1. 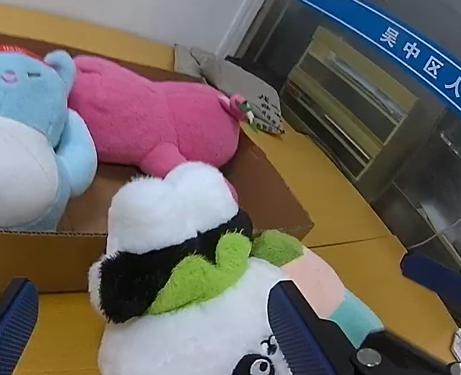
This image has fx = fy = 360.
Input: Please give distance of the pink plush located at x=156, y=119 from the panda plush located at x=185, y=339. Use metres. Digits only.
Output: 0.297
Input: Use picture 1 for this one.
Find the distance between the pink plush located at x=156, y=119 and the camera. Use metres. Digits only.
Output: 0.419
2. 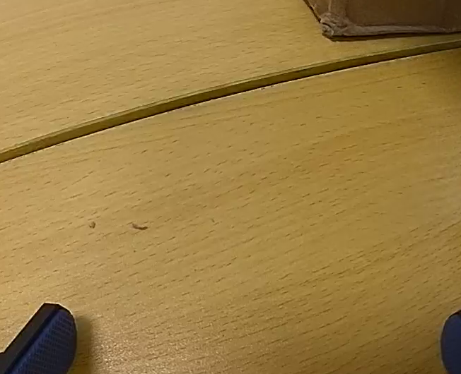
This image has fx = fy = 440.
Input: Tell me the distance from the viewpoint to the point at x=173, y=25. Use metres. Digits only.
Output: 0.223
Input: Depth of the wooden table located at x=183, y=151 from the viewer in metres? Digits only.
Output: 0.172
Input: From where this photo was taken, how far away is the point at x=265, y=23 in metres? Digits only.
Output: 0.220
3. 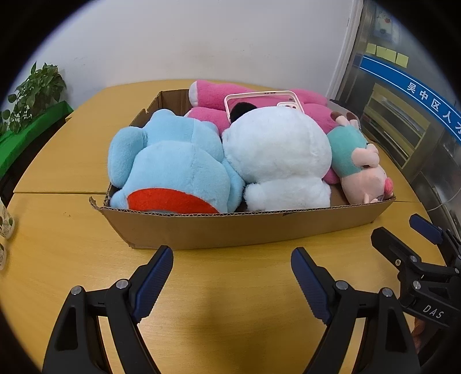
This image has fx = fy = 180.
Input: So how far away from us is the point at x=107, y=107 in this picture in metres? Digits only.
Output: 0.469
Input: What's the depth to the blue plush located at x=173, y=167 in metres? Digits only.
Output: 0.152
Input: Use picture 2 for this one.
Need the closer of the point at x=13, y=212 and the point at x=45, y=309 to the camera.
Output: point at x=45, y=309
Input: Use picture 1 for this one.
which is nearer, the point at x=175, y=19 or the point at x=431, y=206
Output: point at x=431, y=206
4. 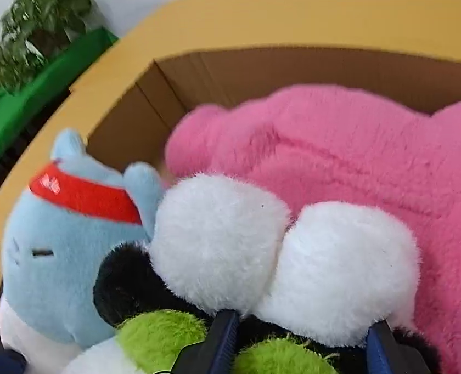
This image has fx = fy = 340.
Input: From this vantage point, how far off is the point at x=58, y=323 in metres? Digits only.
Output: 0.134
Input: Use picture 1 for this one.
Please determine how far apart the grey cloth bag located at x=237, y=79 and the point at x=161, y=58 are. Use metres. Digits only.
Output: 0.214
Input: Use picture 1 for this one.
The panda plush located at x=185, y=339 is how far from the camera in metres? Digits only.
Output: 0.181
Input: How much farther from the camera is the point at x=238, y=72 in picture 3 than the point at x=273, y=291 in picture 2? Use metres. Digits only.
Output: 0.615
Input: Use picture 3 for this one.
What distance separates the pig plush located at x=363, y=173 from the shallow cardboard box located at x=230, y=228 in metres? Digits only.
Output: 0.251
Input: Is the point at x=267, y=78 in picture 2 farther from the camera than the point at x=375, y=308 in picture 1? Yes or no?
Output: no
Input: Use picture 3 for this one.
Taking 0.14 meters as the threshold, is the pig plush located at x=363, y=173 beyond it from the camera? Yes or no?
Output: yes
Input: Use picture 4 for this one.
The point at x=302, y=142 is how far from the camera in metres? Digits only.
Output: 0.132
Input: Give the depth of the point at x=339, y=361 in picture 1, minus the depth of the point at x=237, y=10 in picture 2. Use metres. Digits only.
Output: -0.148
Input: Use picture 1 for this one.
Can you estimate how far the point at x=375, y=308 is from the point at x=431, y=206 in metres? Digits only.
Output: 0.404
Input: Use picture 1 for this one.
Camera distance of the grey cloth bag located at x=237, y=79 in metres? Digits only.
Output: 0.910
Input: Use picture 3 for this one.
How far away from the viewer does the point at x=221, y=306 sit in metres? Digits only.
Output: 0.173
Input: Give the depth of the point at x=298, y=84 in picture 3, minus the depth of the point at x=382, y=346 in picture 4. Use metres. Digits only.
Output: 0.746
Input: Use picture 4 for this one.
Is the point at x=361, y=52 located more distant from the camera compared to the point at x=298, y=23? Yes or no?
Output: no
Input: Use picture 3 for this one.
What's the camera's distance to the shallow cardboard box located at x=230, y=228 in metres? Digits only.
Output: 0.173
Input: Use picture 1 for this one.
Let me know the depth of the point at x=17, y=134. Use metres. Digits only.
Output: 0.233
